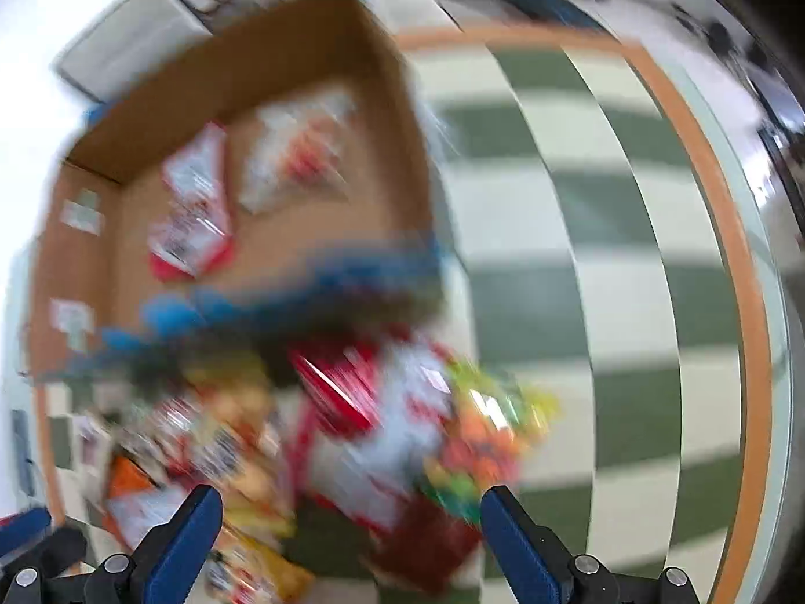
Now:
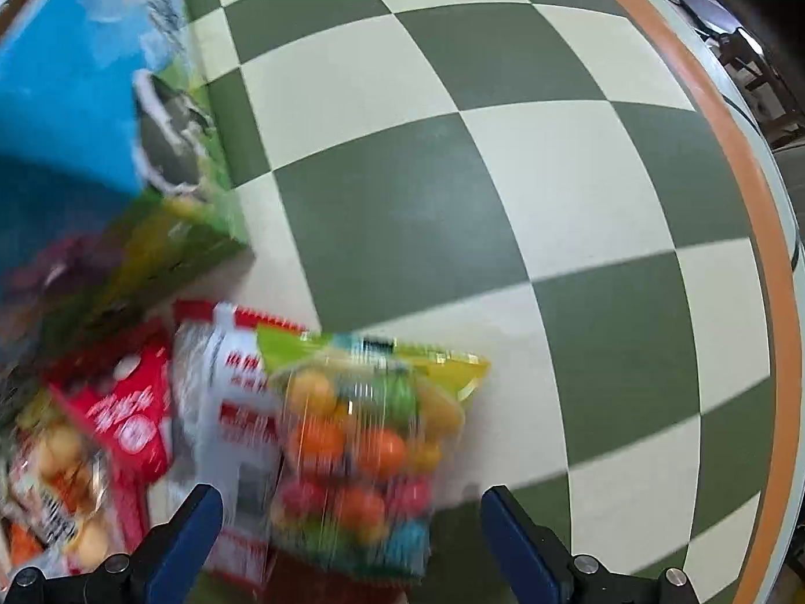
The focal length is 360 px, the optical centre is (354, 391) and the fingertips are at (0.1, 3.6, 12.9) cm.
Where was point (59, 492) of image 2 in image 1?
[237, 435]
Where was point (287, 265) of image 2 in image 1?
[462, 320]
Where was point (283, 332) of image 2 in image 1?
[457, 360]
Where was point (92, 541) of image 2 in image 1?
[257, 479]
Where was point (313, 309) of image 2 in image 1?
[474, 350]
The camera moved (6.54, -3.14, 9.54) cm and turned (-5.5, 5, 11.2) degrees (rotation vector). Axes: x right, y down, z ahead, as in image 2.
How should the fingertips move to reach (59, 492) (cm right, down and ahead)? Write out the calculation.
In image 1: (237, 435)
Lens distortion: too large to triangulate
Depth ≈ 14.9 cm
Right of the camera ≈ -17.0 cm
Down from the camera ≈ 5.8 cm
From the fingertips = (right, down, depth) - fingertips = (-17.0, 5.8, 14.9) - (0.1, 3.6, 12.9) = (-17.1, 2.2, 2.0) cm
Between the fingers? no
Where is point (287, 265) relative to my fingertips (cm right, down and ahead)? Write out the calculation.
In image 1: (462, 320)
Lens distortion: too large to triangulate
Depth ≈ 13.4 cm
Right of the camera ≈ -2.6 cm
Down from the camera ≈ -5.0 cm
From the fingertips = (right, down, depth) - fingertips = (-2.6, -5.0, 13.4) - (0.1, 3.6, 12.9) = (-2.7, -8.6, 0.5) cm
Between the fingers? no
